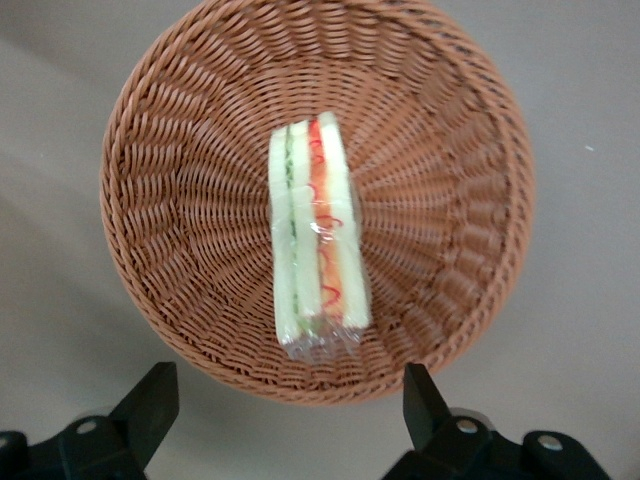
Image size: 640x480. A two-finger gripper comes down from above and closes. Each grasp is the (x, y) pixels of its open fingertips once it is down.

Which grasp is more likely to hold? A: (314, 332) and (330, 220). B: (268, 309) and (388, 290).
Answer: B

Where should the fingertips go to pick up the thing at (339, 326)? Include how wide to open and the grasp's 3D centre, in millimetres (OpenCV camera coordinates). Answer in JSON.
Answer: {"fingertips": [[264, 286], [382, 269]], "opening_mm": 69, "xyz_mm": [0, 19, 223]}

